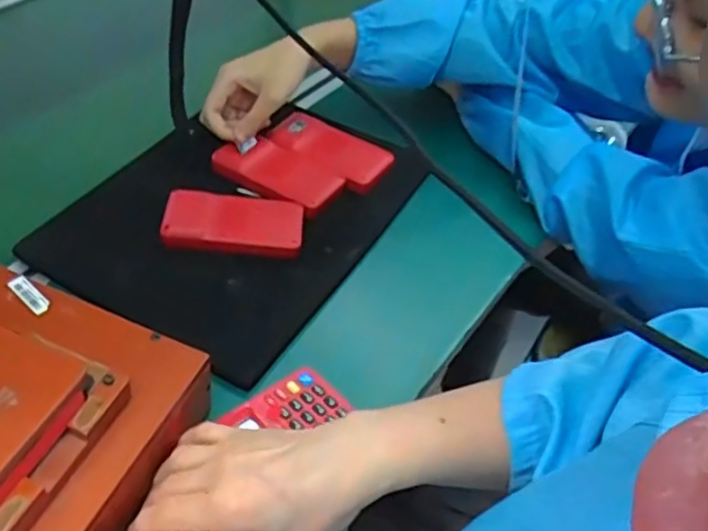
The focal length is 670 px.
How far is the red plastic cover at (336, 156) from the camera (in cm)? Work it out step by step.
Opposite edges: (277, 124), (382, 176)
Real span ≈ 11.8 cm
Span in pixels = sqrt((382 - 277)^2 + (176 - 124)^2) = 117 px
Depth = focal length * real span / span in pixels = 670 * 11.8 / 117 = 67.6 cm
